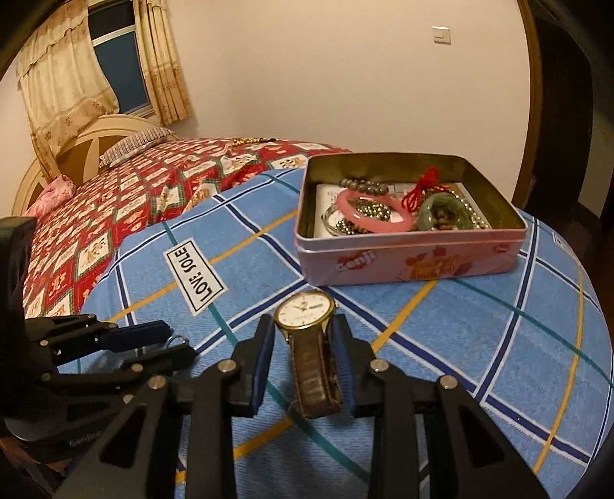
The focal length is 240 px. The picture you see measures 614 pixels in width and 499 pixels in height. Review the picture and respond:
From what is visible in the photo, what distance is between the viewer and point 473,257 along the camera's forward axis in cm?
14.5

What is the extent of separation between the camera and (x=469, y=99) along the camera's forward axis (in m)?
0.66

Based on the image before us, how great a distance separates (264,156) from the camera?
0.44m

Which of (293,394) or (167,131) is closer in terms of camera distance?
(293,394)

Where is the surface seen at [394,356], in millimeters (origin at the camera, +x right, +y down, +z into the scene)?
(59, 59, 129)

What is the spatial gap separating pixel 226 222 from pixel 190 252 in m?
0.06

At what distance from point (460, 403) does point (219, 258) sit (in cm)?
21.5

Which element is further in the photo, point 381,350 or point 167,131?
point 167,131

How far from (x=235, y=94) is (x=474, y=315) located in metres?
2.31

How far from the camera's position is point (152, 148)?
4.059ft

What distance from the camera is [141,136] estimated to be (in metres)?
1.28

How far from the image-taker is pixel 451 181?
0.25 meters

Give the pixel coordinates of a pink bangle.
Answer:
[368, 217]

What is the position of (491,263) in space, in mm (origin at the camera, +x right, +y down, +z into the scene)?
(156, 1, 146)

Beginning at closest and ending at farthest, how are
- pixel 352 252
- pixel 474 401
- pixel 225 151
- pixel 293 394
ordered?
pixel 474 401, pixel 293 394, pixel 352 252, pixel 225 151

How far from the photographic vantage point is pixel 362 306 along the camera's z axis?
0.16 m

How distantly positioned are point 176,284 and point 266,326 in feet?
0.44

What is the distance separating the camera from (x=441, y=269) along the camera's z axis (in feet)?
0.52
